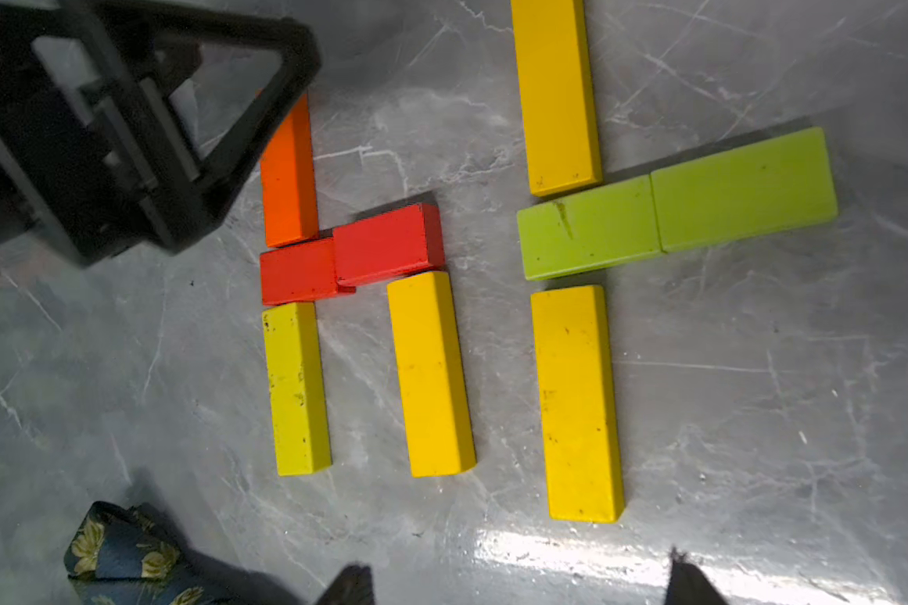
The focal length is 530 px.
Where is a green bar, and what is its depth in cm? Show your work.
Location: (754, 191)
Edges: (734, 150), (752, 236)
Size in pixels = √((752 - 734)² + (236 - 150)²) = 88 px
True size ≈ 3.0 cm
Depth = focal length × true size / size in pixels = 530 × 3.0 / 88 = 18.1 cm
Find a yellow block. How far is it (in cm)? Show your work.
Location: (425, 334)
Edges: (399, 379), (462, 370)
Size in pixels = √((462 - 399)² + (379 - 370)²) = 64 px
True size ≈ 3.2 cm
Depth = focal length × true size / size in pixels = 530 × 3.2 / 64 = 26.5 cm
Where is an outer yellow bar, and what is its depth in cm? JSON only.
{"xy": [295, 370], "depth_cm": 29.5}
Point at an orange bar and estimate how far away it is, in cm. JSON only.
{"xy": [289, 200], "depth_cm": 29.9}
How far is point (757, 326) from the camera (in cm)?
20.2
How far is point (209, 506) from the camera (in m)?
0.350
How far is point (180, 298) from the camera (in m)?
0.367
